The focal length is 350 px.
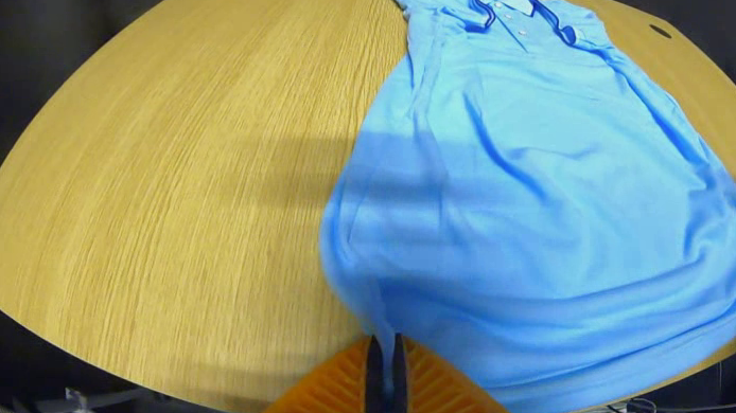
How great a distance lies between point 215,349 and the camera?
15.2 centimetres

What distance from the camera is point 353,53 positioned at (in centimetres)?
28.9

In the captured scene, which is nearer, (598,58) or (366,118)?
(366,118)

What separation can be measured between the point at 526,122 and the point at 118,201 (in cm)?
31.5

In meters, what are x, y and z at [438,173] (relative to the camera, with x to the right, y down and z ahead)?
(0.043, -0.023, 0.204)

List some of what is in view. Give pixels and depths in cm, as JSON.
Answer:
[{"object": "pale wood-grain worktop", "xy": [173, 192], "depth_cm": 20.6}, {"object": "light blue short-sleeved polo shirt", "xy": [530, 192], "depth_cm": 19.4}]

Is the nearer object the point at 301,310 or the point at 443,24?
the point at 301,310

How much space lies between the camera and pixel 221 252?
183 mm

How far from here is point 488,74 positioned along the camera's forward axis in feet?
0.859

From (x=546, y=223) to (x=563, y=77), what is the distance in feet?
0.637

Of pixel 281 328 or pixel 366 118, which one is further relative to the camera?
pixel 366 118

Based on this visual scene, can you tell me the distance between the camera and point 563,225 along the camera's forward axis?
7.09 inches

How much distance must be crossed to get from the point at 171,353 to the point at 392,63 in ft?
0.993

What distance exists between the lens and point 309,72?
0.893ft

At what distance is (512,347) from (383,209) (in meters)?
0.111

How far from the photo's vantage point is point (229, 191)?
0.674 ft

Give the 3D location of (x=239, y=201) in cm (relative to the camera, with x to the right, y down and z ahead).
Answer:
(-8.1, -0.3, 20.1)

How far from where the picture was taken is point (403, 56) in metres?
0.279
